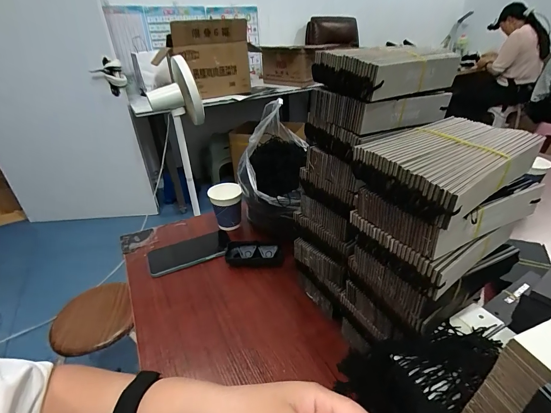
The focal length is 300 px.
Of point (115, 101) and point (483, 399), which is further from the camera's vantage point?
point (115, 101)

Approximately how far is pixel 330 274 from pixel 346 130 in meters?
0.20

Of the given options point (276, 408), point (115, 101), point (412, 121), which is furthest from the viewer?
point (115, 101)

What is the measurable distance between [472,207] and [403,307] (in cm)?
12.1

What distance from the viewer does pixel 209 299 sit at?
0.50 m

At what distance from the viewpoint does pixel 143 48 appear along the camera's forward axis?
7.239 ft

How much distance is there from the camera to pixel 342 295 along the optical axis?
15.87 inches

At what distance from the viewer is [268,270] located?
0.55 m

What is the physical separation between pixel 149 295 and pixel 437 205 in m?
0.47

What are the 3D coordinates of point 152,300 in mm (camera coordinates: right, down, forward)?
(-206, 158, 497)

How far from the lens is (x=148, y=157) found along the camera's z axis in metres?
2.18

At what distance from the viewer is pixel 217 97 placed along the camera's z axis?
183.1 cm

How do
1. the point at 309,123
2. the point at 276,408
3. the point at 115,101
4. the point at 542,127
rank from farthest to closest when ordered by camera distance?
the point at 542,127 > the point at 115,101 > the point at 309,123 > the point at 276,408

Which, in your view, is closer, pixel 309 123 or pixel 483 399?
pixel 483 399

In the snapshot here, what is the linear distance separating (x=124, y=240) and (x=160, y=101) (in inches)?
46.71

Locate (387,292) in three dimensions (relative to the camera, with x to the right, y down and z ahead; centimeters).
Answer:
(11.8, 9.2, 31.5)

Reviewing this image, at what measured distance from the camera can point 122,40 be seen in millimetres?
1964

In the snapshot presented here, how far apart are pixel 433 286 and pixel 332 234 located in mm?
163

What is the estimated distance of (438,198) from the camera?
8.53 inches

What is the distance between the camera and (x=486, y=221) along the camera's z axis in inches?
10.10

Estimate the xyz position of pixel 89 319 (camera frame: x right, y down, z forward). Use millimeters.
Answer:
(-638, 388, 1018)

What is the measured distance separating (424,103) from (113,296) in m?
1.17

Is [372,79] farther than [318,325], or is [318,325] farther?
[318,325]
